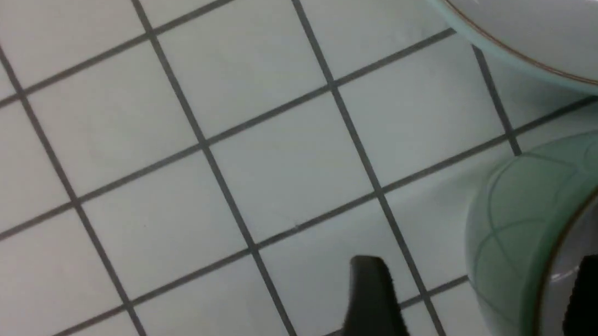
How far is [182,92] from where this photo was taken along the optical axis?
0.535ft

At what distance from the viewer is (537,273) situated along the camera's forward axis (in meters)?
0.106

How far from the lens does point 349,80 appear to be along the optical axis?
16.5cm

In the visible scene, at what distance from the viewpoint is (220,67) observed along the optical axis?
0.533 ft

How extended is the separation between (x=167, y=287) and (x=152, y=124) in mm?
56

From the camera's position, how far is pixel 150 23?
16.0 centimetres

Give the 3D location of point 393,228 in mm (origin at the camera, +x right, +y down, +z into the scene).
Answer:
(32, 21, 171)

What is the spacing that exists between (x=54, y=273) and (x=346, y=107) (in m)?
0.113

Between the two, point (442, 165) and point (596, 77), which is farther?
point (442, 165)

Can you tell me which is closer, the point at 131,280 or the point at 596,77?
the point at 596,77

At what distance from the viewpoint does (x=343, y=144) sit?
0.167 metres

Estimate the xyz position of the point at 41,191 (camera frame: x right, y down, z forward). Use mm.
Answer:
(-86, 8, 165)

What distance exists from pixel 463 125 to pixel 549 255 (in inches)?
2.77

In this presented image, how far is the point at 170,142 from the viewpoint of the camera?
0.165 m

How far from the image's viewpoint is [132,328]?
6.75 inches

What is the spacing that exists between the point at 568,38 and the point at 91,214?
16.2cm

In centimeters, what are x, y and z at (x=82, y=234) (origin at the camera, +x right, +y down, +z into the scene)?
(-7.3, 2.2, 16.7)

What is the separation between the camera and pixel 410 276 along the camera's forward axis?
6.79 inches

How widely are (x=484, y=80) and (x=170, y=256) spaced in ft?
0.396

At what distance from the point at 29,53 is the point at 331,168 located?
0.344ft
